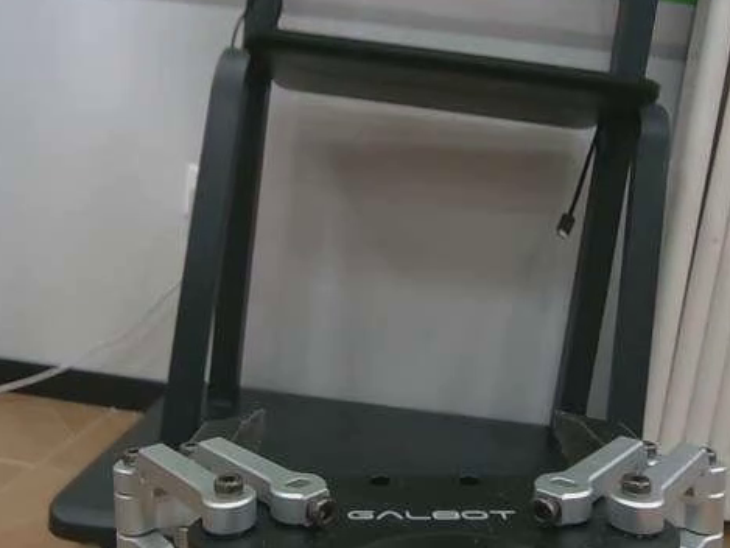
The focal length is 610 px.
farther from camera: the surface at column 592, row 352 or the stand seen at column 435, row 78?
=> surface at column 592, row 352
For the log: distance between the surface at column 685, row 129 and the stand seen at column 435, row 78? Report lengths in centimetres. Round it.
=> 39
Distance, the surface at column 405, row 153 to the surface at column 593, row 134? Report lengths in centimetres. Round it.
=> 30
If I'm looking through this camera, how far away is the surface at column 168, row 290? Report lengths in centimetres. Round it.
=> 104
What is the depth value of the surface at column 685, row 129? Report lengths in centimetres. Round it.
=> 85
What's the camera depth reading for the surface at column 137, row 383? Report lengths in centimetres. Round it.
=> 105
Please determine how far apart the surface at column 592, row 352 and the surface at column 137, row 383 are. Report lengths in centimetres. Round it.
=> 75
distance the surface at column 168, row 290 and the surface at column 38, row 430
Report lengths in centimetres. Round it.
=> 29
